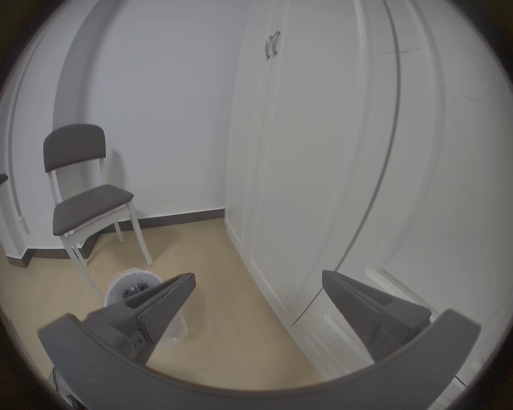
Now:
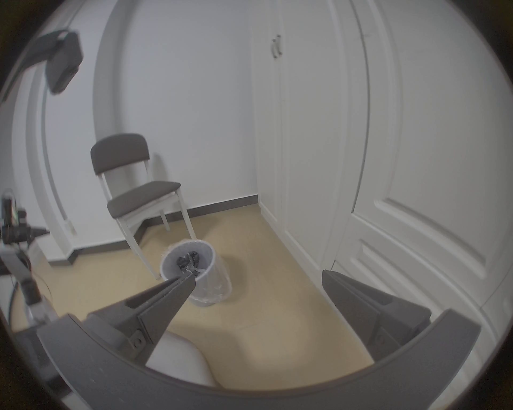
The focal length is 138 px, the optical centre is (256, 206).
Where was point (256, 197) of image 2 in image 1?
[222, 211]
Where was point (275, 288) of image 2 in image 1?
[237, 326]
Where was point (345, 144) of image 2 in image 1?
[343, 189]
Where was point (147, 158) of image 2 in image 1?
[103, 156]
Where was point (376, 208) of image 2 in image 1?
[367, 276]
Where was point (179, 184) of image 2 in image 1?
[131, 195]
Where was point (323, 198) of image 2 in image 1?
[300, 244]
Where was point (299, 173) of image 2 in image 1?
[273, 205]
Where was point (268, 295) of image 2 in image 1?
[229, 333]
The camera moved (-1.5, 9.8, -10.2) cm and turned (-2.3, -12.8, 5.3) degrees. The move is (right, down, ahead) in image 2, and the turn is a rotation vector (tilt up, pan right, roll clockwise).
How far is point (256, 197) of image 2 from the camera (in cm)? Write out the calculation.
Match in image 1: (222, 211)
Lens distortion: small
Without the rotation = (222, 211) rotated by (2.3, 12.8, -5.3) degrees = (254, 207)
Disparity in y = 207 - 197 = 10 px
Pixels from centre = 207 - 206 = 1 px
Depth = (focal length * move down - pixels from centre * move ahead) / disparity = (138 * 9.8 - 1 * (-10.2)) / 10 = (1352.4 - (-10.2)) / 10 = 1362.6 / 10 = 136.3 cm
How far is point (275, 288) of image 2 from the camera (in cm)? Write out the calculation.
Match in image 1: (237, 326)
Lens distortion: too large to triangulate
Depth ~ 59.7 cm
